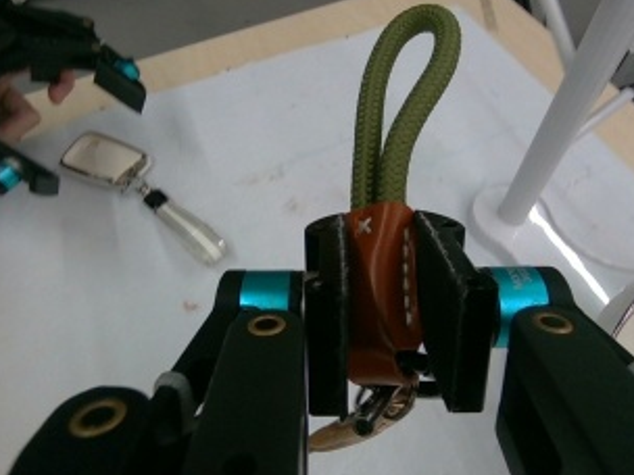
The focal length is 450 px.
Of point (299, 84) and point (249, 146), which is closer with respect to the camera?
point (249, 146)

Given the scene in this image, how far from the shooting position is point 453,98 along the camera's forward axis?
0.409m

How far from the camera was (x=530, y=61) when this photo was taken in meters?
0.455

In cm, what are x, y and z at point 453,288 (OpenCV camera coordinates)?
(2.2, 0.8, 7.3)

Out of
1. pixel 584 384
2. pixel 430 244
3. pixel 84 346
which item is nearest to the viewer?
pixel 584 384

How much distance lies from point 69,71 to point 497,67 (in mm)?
367

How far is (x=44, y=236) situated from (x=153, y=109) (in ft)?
0.489

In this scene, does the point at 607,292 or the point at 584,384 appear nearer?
the point at 584,384

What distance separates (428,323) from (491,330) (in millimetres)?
14

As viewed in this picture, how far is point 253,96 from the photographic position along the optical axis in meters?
0.425

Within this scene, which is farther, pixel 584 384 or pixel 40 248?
pixel 40 248

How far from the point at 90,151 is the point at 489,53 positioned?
0.380 metres

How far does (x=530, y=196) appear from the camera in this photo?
0.290 metres

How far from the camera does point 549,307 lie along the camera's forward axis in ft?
0.228

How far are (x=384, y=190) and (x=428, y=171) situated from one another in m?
0.285

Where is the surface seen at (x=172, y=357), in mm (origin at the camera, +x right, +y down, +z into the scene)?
(-93, 77, 296)

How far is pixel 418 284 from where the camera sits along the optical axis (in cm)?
8.9

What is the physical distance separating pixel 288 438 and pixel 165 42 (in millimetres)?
1615

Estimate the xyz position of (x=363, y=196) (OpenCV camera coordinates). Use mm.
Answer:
(10, -9, 97)

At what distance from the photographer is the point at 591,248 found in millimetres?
321

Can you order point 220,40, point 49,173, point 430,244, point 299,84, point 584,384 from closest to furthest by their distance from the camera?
1. point 584,384
2. point 430,244
3. point 49,173
4. point 299,84
5. point 220,40

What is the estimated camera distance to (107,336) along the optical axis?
0.306m

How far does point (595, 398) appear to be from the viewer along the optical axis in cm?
5.1
